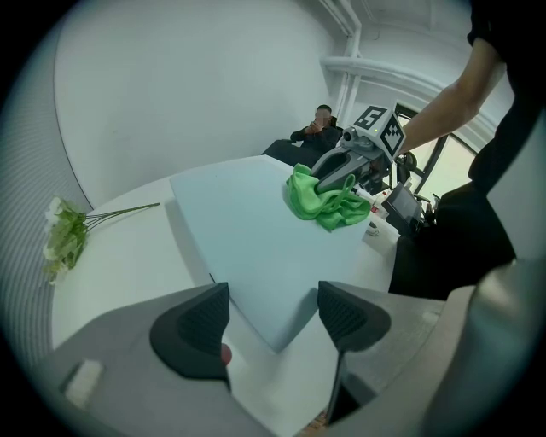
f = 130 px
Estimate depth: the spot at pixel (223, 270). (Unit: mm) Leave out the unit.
101

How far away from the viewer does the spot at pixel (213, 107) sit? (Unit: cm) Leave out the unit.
87.3

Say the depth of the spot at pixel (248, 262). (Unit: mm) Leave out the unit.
107

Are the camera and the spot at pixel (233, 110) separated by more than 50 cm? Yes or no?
Yes

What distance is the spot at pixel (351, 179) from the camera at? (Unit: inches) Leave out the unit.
7.2

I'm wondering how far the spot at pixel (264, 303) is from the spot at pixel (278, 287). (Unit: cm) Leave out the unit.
1.7

